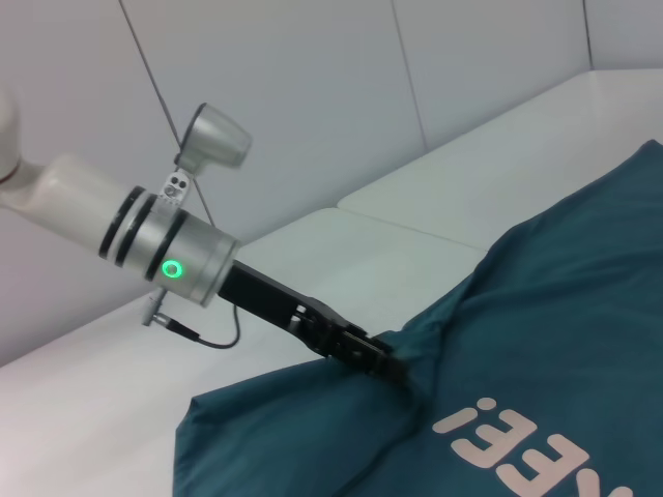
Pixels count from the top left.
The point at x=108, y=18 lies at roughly 0.779 meters from the camera.
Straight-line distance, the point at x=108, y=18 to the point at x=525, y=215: 0.559 meters.
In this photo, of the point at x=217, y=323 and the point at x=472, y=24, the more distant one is the point at x=472, y=24.
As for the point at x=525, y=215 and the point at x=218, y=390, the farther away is the point at x=525, y=215.
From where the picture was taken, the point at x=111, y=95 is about 0.802 meters away.
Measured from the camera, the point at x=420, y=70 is 1.017 meters away.
